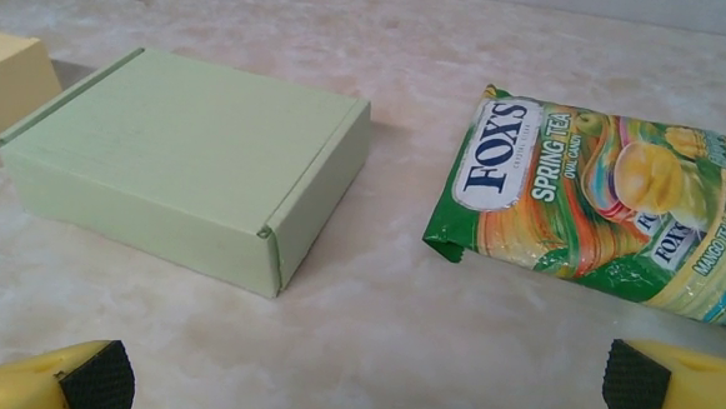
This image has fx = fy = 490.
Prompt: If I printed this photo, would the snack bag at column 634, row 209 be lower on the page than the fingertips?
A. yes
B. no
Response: B

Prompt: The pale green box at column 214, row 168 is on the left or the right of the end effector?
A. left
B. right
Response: A

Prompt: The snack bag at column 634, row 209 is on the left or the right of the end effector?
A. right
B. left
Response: A

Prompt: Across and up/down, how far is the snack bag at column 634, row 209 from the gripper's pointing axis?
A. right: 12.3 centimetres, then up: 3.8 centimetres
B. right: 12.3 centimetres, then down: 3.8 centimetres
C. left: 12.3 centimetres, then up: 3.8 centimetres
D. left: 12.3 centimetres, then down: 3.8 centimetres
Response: B

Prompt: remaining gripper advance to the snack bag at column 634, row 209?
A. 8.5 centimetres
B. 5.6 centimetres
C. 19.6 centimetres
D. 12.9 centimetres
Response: D

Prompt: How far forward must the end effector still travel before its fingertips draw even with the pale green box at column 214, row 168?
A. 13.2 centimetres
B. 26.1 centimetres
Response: A

